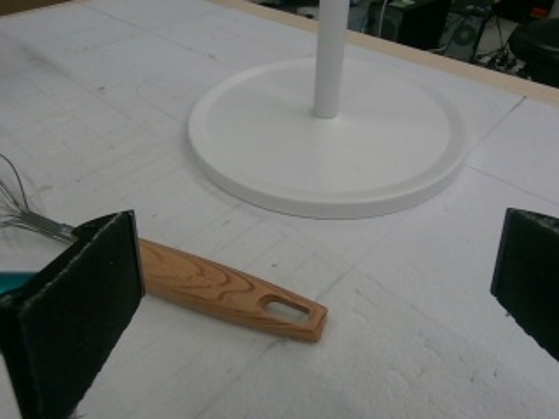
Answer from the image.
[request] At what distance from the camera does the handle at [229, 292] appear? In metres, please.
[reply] 0.166 m
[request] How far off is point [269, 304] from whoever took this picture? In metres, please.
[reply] 0.178 m
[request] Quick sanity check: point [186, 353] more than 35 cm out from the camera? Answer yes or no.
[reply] no
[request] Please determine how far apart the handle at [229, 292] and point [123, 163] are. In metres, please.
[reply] 0.149 m
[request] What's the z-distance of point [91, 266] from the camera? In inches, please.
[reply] 2.7 in
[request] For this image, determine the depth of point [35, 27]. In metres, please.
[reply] 0.486 m
